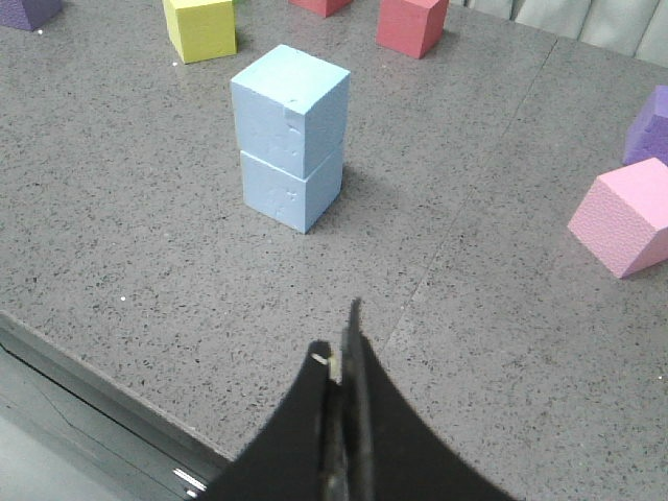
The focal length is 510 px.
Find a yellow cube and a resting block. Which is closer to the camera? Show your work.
Yellow cube: pixel (200, 25), depth ≈ 54.1 cm
Resting block: pixel (620, 219), depth ≈ 39.0 cm
Compare the depths: 39.0 < 54.1
Answer: resting block
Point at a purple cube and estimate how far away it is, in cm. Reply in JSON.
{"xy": [17, 18], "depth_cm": 57.8}
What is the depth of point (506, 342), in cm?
36.4
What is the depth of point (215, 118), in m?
0.508
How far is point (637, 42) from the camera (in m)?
0.633
